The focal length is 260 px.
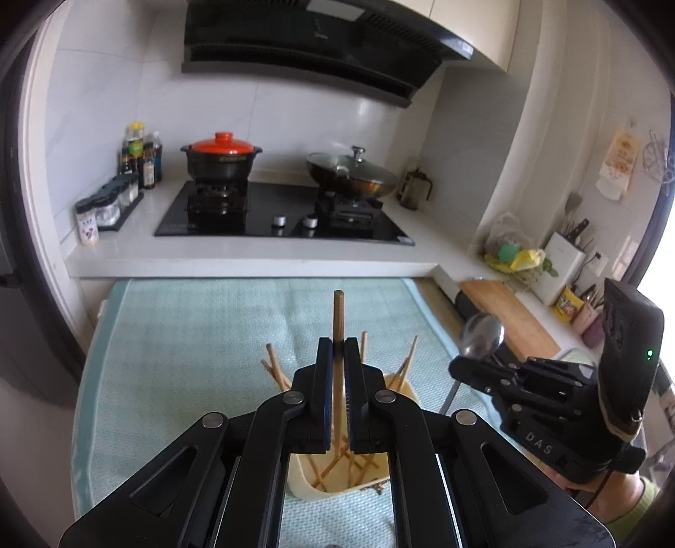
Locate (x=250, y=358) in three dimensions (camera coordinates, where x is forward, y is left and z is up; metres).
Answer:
(0.425, 0.148, -0.138)

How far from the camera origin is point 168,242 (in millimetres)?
526

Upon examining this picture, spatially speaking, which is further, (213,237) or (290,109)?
(290,109)

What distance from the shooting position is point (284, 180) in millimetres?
1018

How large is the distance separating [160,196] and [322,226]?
0.567m

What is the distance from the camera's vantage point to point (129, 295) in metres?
0.438

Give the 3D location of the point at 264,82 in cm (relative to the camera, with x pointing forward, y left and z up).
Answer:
(74.7, 26.7, 74.0)

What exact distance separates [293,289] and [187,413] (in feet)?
1.163

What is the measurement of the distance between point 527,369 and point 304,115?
1060 millimetres

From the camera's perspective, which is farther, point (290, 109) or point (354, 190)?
point (290, 109)

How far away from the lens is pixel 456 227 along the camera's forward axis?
37.20 inches

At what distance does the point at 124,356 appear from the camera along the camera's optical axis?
33.6cm

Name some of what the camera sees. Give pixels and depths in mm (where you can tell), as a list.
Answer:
- wok (350, 173): 700 mm
- spoon (481, 337): 175 mm
- wooden chopstick (338, 321)
- black hob (279, 215)
- teal mat (190, 337): 418 mm
- red-lidded pot (222, 160): 604 mm

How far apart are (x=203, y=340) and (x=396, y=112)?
1.136 m

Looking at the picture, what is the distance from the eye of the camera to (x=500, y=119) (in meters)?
0.667

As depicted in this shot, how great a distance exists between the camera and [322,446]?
6.6cm

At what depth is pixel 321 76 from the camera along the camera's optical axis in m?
0.721
